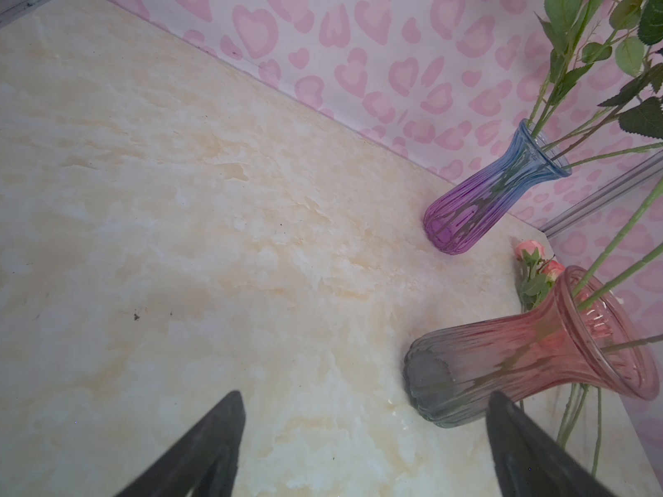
### Out of the purple vase at pixel x=463, y=214 and the pink vase at pixel x=521, y=354, which is closer to the end effector?
The hand is nearer to either the purple vase at pixel x=463, y=214 or the pink vase at pixel x=521, y=354, and that one is the pink vase.

